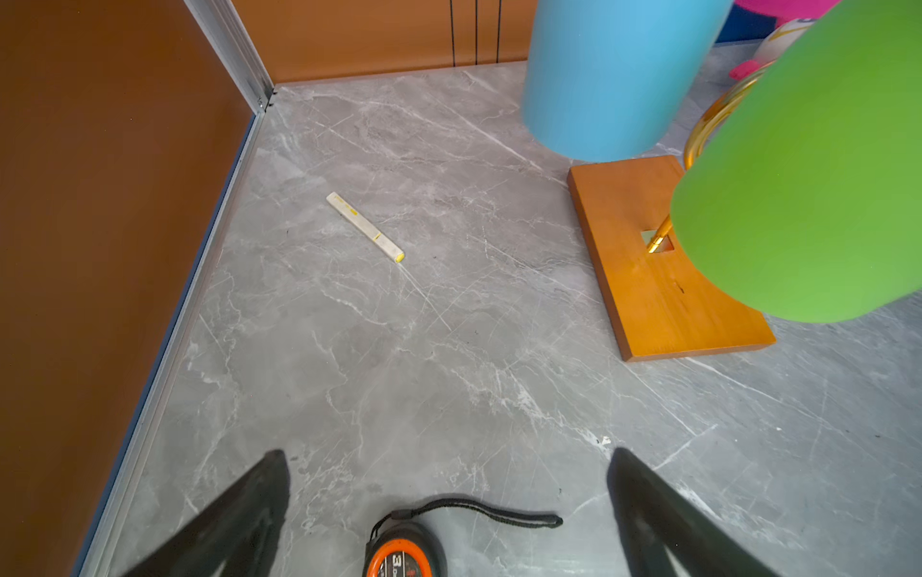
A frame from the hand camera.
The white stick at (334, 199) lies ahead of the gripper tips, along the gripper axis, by 33.7 cm.
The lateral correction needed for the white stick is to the left.
